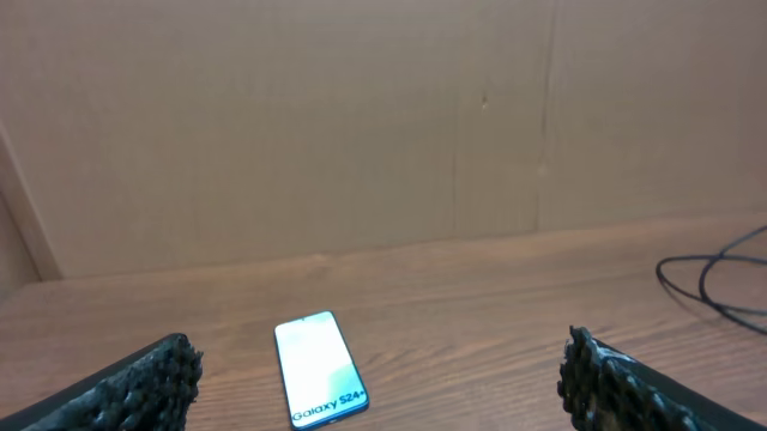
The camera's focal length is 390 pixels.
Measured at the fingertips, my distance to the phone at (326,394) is 32 cm.
